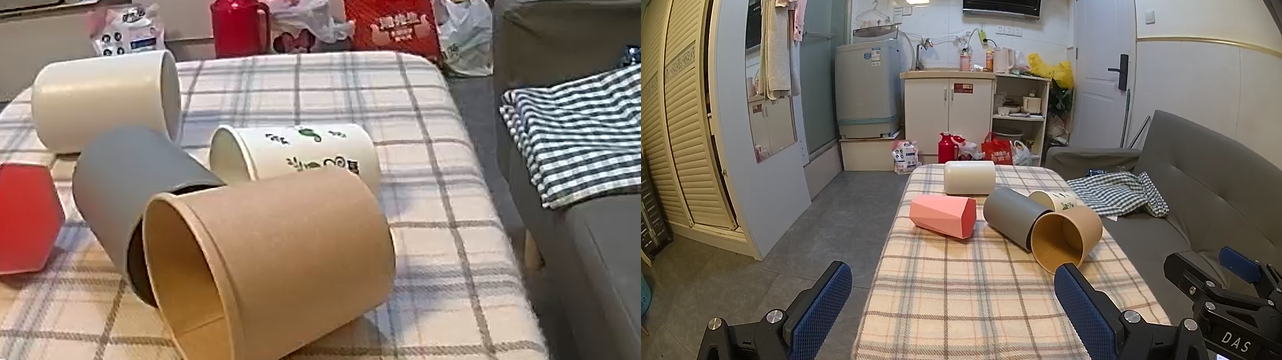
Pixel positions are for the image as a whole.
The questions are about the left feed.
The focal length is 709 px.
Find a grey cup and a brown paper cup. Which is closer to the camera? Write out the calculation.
Grey cup: pixel (134, 206), depth ≈ 33.1 cm
Brown paper cup: pixel (272, 285), depth ≈ 27.6 cm
Compare the depths: 27.6 < 33.1
Answer: brown paper cup
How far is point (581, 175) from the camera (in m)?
0.823
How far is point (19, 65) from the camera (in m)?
1.978
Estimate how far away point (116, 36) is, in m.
1.882
